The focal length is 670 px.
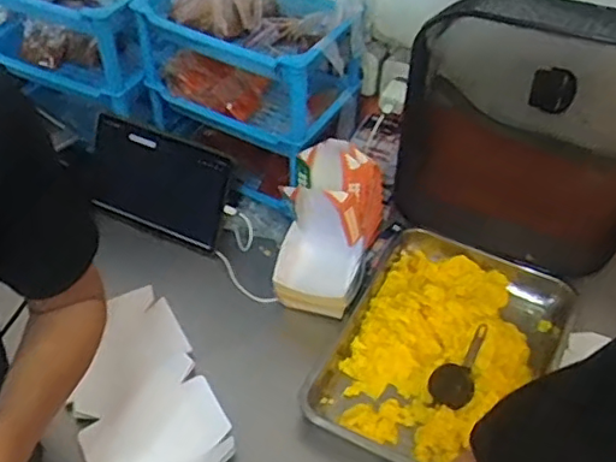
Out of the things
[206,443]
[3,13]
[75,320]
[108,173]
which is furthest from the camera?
[3,13]

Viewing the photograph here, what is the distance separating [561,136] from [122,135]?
70.3cm

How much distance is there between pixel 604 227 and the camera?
117.6cm

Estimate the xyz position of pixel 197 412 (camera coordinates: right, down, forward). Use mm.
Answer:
(-144, 236, 880)

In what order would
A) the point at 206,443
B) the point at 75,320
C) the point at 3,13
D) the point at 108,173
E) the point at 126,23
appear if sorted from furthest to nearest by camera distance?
the point at 3,13 > the point at 108,173 > the point at 126,23 > the point at 206,443 > the point at 75,320

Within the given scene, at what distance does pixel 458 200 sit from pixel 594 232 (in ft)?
0.798

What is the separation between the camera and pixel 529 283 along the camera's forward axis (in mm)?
1043

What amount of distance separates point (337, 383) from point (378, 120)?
18.47 inches

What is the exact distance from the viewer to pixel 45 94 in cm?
117.6

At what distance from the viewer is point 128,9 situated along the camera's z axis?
3.272 ft

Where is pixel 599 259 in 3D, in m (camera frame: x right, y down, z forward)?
(0.530, 0.051, 1.216)

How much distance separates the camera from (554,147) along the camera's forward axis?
109.1cm

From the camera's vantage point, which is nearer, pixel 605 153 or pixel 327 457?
pixel 327 457

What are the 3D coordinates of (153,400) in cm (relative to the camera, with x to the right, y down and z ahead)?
(-20.6, 22.5, 89.8)

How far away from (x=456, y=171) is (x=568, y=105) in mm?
238

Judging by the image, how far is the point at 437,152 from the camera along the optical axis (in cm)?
115.9

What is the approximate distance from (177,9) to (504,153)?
1.911 ft

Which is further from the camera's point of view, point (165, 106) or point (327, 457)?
point (165, 106)

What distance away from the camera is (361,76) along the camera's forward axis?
1.111m

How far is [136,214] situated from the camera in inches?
43.84

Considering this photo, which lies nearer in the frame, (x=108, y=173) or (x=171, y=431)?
(x=171, y=431)

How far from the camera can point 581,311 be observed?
3.289ft

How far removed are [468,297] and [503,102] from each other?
31.3cm
